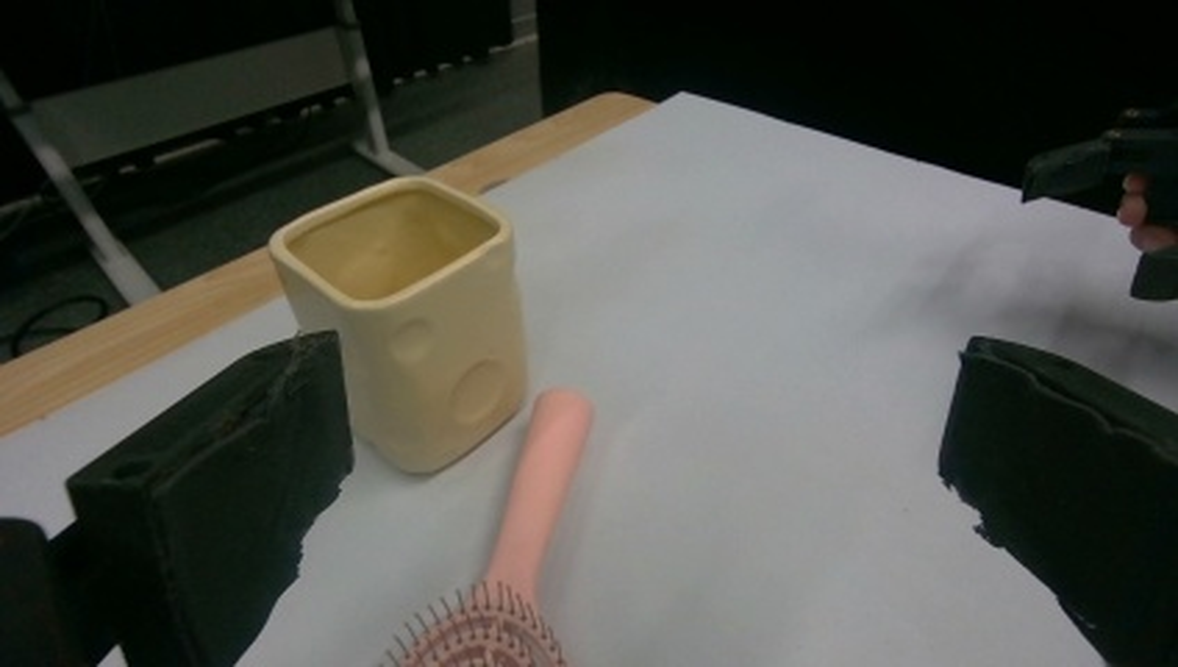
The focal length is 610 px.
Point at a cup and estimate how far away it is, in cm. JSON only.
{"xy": [404, 318], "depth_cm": 22.4}
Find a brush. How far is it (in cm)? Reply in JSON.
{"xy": [532, 512], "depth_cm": 25.1}
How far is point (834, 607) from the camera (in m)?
0.245
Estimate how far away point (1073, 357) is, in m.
0.351
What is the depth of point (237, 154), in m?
1.887
